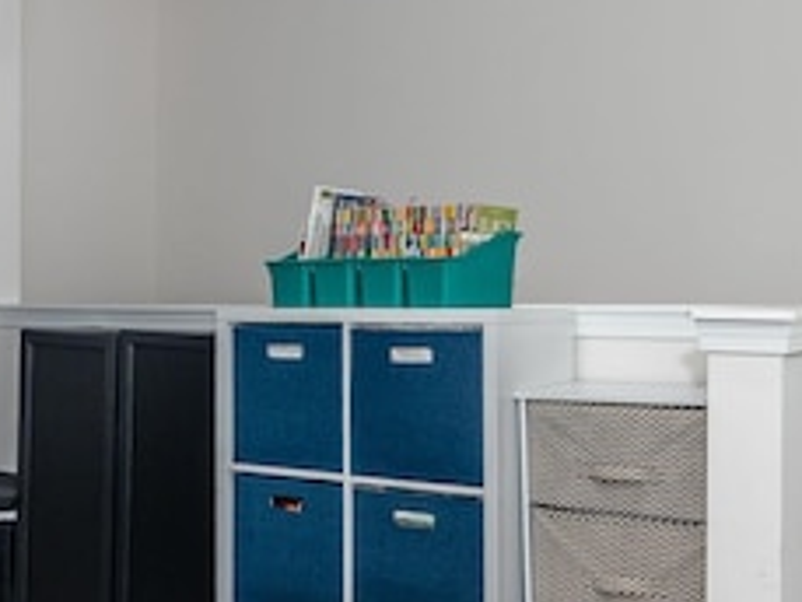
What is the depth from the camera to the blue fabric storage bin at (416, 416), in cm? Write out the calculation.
Edges: (416, 328), (416, 481)
Physical size across the view ≈ 32.5 cm
Size in pixels = 481 − 328 = 153 px
Focal length ≈ 1310 px
Distance = focal length × physical size / size in pixels = 1310 × 32.5 / 153 = 278.3 cm
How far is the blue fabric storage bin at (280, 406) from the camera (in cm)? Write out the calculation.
Edges: (288, 322), (288, 468)
Physical size across the view ≈ 33.5 cm
Size in pixels = 468 − 322 = 146 px
Distance = focal length × physical size / size in pixels = 1310 × 33.5 / 146 = 300.6 cm
